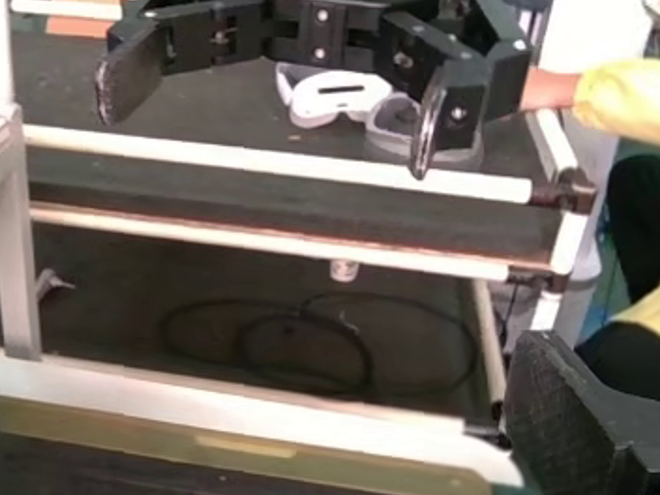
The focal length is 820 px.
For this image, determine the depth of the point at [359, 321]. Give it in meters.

The camera is 1.498 m from the point at [359, 321].

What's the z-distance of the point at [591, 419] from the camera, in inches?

Looks like 5.2 in.

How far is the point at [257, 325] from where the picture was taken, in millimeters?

The point at [257, 325] sits about 1449 mm away.

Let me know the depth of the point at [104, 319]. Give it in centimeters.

About 140.5 cm from the camera.

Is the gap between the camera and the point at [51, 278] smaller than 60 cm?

No.

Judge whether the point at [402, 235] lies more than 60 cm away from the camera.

Yes.

